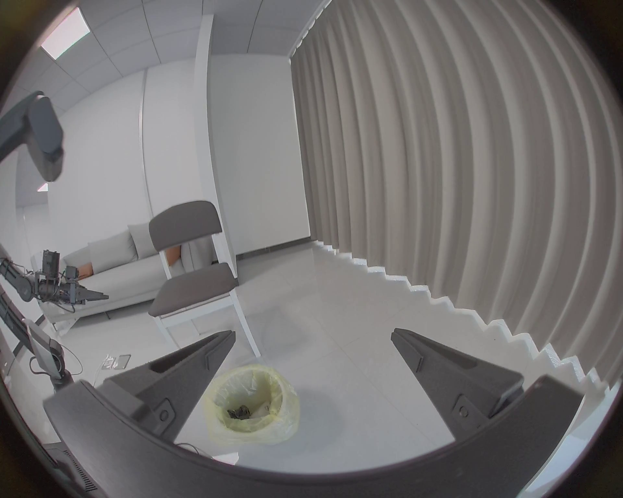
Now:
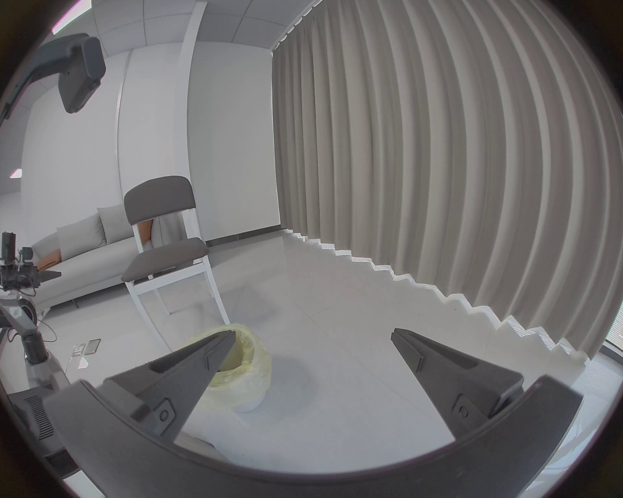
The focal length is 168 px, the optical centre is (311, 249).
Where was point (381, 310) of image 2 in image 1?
hidden
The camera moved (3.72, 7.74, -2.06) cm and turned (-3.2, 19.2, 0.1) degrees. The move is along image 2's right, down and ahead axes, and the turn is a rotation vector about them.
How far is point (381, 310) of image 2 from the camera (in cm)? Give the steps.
Same point in image 1: hidden, so can't triangulate
Depth by eye ≈ 86.6 cm
